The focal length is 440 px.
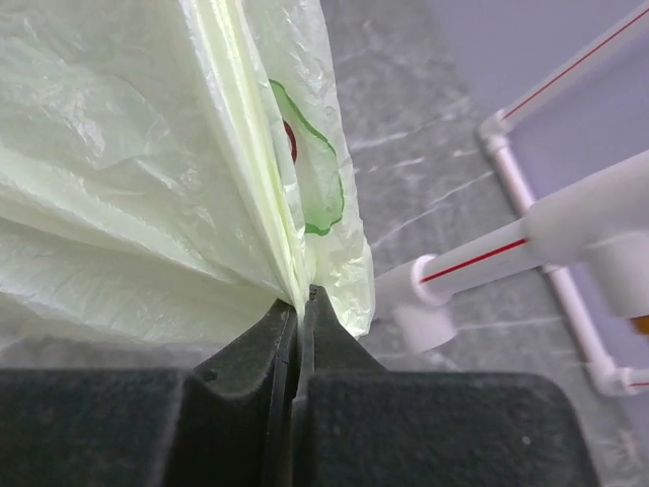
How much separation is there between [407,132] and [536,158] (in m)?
0.20

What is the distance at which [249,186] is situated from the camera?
0.415ft

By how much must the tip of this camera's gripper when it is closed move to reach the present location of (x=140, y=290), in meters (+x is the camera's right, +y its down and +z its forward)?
(-0.060, -0.001, 0.009)

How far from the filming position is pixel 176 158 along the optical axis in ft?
0.45

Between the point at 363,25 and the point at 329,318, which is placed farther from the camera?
the point at 363,25

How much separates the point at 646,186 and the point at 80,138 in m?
0.20

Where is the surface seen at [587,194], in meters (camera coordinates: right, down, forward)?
(0.107, -0.020, 0.179)

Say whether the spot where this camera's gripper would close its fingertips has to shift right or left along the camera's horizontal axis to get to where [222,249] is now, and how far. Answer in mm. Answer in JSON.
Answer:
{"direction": "left", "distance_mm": 25}

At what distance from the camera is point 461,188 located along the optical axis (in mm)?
598

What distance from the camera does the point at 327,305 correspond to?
4.86 inches

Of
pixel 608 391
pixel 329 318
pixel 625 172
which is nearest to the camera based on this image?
pixel 329 318

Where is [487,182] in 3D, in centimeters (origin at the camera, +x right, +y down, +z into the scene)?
(23.2, -8.8, 62.7)

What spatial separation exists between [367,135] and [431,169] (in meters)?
0.10

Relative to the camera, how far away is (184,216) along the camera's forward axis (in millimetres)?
140

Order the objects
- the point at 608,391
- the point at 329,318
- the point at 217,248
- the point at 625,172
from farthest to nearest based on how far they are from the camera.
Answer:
the point at 608,391, the point at 625,172, the point at 217,248, the point at 329,318

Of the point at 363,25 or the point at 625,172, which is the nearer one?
the point at 625,172

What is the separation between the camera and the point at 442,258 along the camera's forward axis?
26.6 centimetres

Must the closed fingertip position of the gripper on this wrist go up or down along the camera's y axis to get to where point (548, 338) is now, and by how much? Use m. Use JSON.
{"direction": "down", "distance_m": 0.106}

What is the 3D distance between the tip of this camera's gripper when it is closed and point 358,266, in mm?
23

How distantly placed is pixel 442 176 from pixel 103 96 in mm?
505

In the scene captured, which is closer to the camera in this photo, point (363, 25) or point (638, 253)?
point (638, 253)

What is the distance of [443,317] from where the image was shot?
289 millimetres

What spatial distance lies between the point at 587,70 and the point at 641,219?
1.492 feet

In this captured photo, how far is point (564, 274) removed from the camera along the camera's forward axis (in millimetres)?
595

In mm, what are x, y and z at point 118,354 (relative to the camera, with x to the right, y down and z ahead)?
(-162, 87, 344)

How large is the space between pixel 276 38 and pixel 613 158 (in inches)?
21.62

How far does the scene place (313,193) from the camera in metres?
0.15
